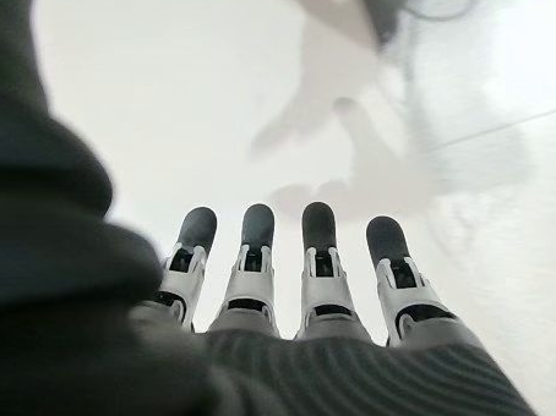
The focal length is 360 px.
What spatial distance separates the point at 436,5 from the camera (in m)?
0.507

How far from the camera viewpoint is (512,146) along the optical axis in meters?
0.528

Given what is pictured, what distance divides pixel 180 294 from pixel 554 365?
74.5 cm

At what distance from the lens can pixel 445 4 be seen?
0.502 meters

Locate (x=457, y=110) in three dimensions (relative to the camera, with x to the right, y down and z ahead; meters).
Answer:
(0.257, -0.139, 0.541)

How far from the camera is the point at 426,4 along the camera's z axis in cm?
51.0

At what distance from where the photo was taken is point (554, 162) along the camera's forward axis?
51.3 cm

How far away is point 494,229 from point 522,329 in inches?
7.30

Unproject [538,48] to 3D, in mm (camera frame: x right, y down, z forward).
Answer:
(326, -200, 477)

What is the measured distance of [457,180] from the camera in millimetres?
575

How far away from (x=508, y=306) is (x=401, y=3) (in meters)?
0.499

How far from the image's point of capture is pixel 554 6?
0.457 meters

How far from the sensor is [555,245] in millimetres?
548

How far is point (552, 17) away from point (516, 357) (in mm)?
523

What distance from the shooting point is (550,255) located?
555mm

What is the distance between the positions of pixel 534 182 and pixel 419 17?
282 mm

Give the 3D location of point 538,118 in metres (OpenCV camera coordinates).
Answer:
(0.345, -0.119, 0.503)
